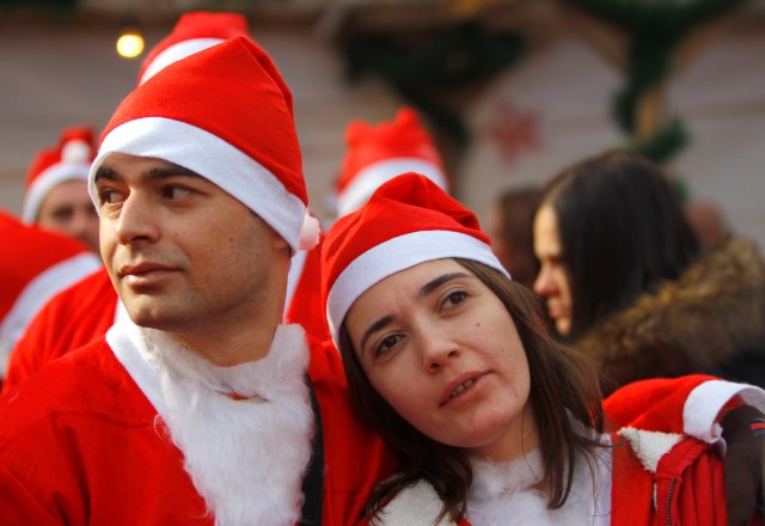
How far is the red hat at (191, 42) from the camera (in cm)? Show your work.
Edge pixels: (137, 75), (247, 24)
Actual size: about 38.4 cm
Size in the image = sqrt((247 - 137)^2 + (75 - 24)^2) = 121 px
Focal length: about 1030 px
Depth = focal length * actual size / size in the image = 1030 * 38.4 / 121 = 326.9 cm
